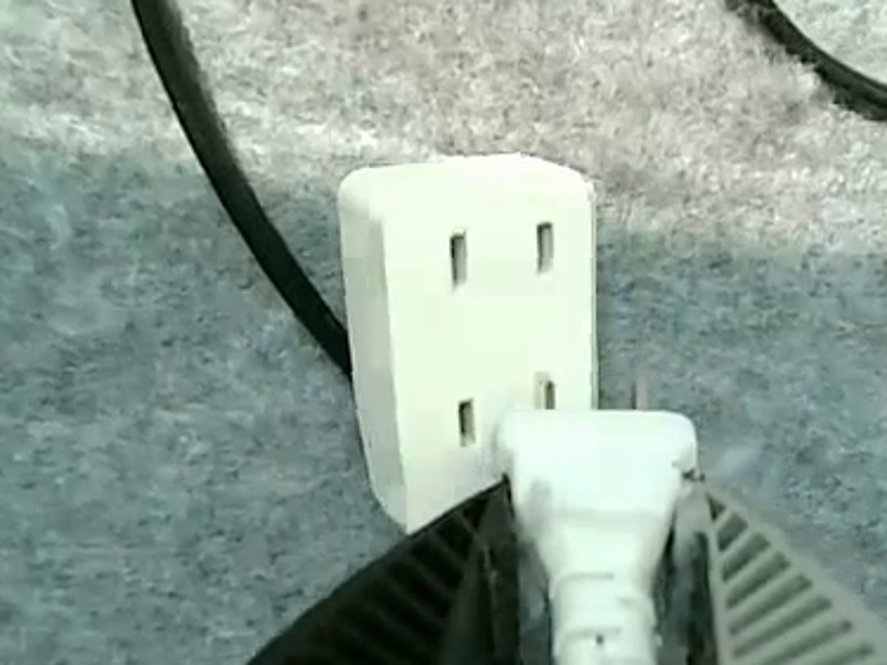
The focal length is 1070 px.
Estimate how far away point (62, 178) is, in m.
0.15
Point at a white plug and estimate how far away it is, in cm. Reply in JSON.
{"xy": [599, 476], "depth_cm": 13.3}
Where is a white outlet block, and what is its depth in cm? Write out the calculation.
Location: (467, 252)
Endpoints: (354, 350), (595, 332)
Span in the image = sqrt((595 - 354)**2 + (350 - 332)**2) = 242 px
Real span ~ 3.3 cm
Distance = focal length * real span / span in the image = 1070 * 3.3 / 242 = 14.6 cm
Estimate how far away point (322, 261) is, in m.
0.15
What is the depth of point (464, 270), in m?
0.14
